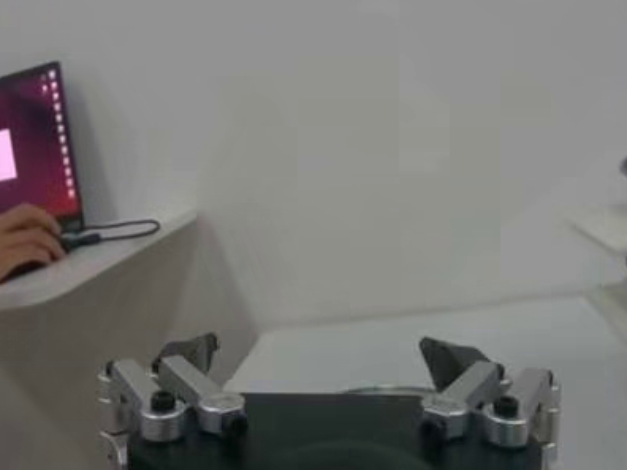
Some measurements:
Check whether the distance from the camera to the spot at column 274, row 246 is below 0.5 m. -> no
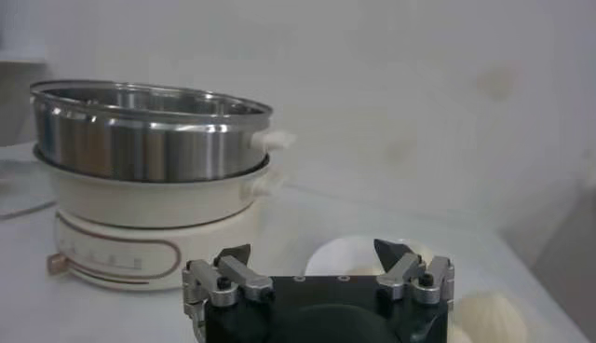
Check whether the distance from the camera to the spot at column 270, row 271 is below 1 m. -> yes
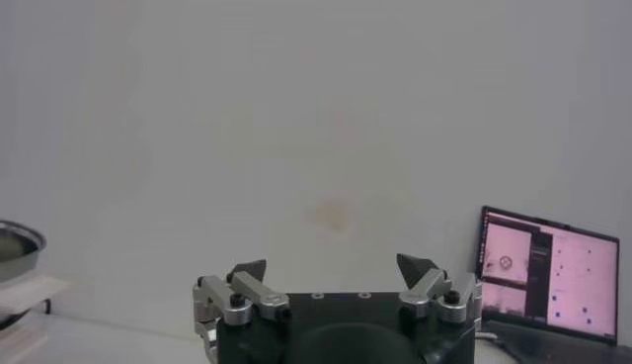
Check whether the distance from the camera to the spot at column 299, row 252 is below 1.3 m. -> yes
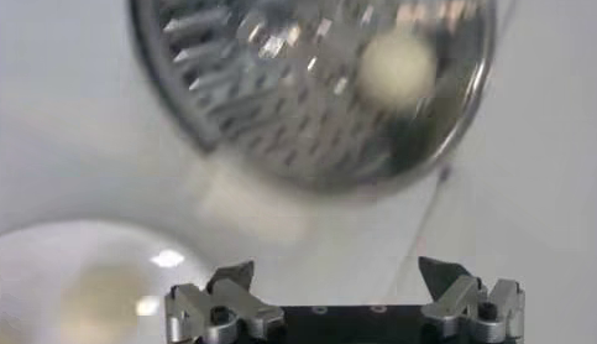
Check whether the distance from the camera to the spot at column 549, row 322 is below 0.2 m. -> no
